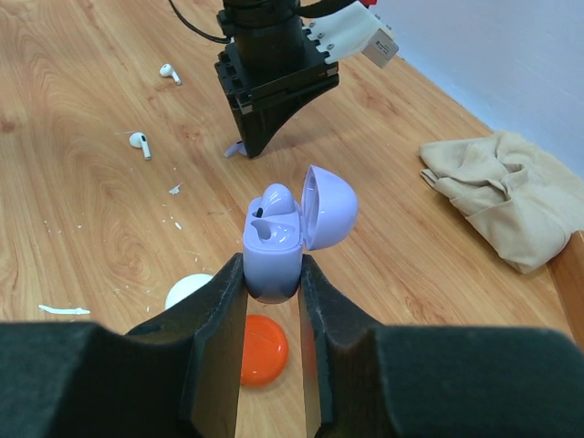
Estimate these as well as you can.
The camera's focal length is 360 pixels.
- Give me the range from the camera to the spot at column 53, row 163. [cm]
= 32.5
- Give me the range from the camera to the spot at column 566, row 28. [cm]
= 46.0
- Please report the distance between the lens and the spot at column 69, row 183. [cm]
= 31.6
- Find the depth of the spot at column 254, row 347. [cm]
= 24.3
